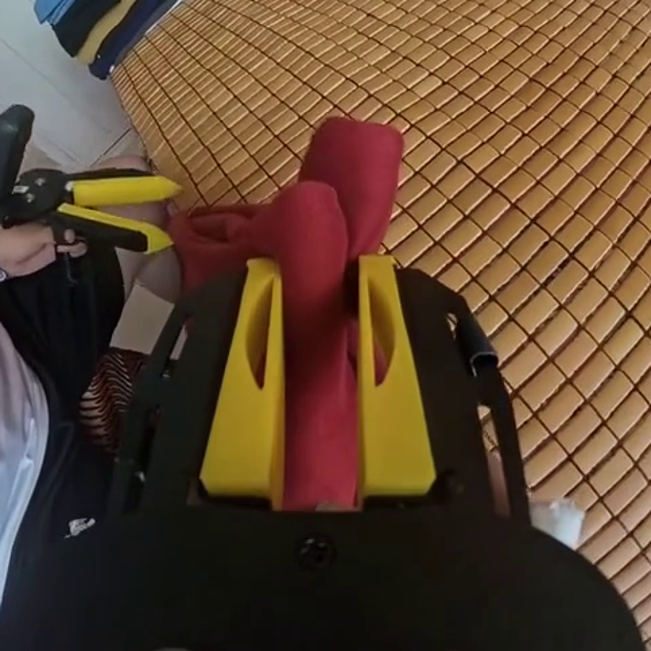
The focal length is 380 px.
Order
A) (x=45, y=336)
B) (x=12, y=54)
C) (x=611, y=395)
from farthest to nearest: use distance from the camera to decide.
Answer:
1. (x=12, y=54)
2. (x=45, y=336)
3. (x=611, y=395)

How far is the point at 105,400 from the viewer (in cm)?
48.8

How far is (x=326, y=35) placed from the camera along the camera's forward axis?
18.35 inches

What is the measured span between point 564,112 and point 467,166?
0.481 ft

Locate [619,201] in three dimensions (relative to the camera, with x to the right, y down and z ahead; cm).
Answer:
(29.7, -11.0, 29.9)

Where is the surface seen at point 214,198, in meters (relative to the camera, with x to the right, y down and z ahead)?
(-0.143, -0.159, 0.453)

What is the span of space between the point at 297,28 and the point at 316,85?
16.3cm

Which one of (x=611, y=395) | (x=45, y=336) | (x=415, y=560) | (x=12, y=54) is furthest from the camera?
(x=12, y=54)

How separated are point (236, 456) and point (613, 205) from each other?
0.407 m

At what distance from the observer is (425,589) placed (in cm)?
4.6

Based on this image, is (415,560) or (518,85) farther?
(518,85)

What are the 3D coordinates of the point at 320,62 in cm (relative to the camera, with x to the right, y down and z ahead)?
(-0.7, -37.1, 45.5)

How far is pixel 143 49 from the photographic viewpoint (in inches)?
25.12

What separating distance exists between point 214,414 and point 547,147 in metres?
0.424

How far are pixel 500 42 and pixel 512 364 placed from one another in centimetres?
42.0

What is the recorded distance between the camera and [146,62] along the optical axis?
2.013 ft

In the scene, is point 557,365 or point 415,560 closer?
point 415,560

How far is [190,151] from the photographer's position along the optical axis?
490 mm

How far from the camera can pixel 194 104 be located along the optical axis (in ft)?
1.692

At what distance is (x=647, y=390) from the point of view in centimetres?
26.4

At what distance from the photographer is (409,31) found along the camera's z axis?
1.396 feet

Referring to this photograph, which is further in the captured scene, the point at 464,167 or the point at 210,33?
the point at 210,33

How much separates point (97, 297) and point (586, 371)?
58.6 centimetres
